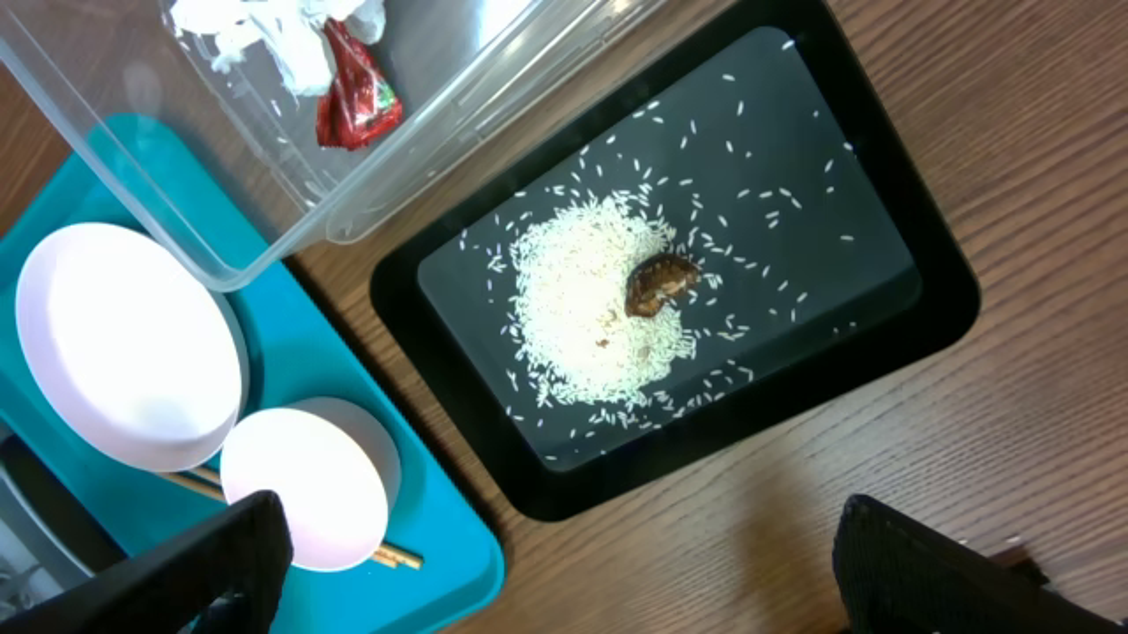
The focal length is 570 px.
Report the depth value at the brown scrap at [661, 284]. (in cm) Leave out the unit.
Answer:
30.3
